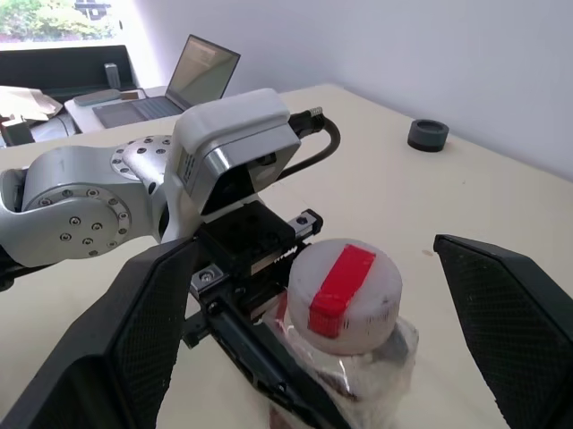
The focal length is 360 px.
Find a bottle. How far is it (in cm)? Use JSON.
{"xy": [337, 322], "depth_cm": 10.9}
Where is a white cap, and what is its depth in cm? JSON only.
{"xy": [345, 283], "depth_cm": 11.2}
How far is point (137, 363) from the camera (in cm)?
6.4
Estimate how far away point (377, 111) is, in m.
0.748
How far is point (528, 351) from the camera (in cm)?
6.6
